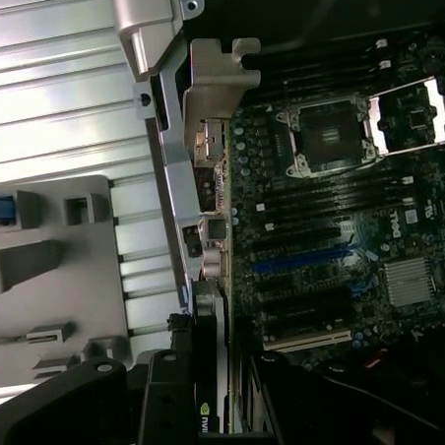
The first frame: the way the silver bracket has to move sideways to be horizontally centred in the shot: right.
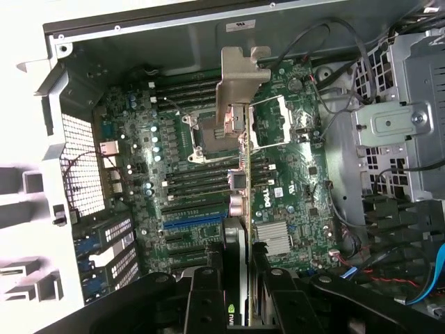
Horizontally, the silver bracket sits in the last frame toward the right.
